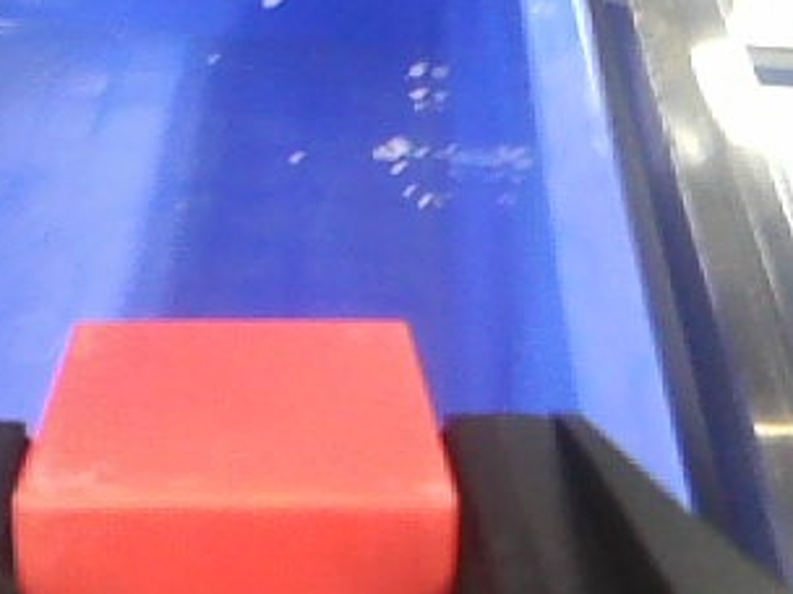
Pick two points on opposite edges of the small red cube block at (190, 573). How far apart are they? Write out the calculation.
Real size ≈ 3.1 cm
Endpoints: (16, 573), (455, 573)
Size in pixels = 455 - 16 = 439 px
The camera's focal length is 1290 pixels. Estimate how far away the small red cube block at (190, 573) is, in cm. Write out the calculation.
Distance = focal length × real size / size in pixels = 1290 × 3.1 / 439 = 9.1 cm
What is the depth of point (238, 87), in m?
0.615
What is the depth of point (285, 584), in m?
0.092
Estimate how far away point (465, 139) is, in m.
0.537
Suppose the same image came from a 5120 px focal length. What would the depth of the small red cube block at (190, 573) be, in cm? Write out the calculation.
Distance = focal length × real size / size in pixels = 5120 × 3.1 / 439 = 36.2 cm
